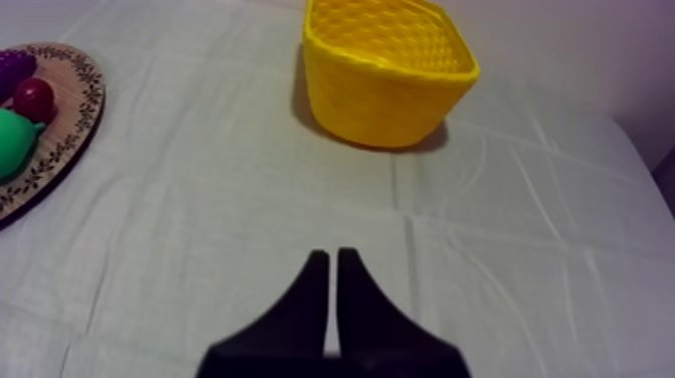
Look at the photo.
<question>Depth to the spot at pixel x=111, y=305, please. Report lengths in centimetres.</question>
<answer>22.5 cm.</answer>
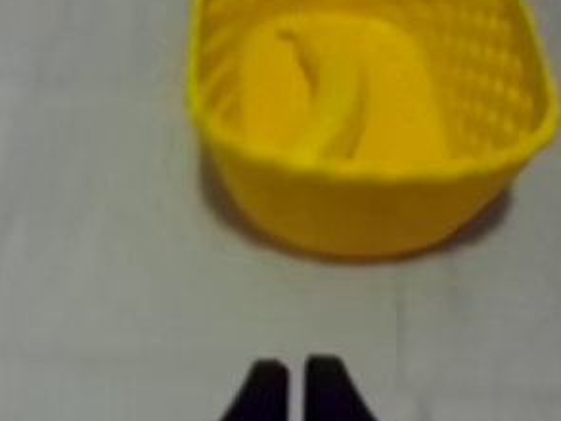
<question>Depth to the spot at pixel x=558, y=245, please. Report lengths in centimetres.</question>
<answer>41.8 cm.</answer>
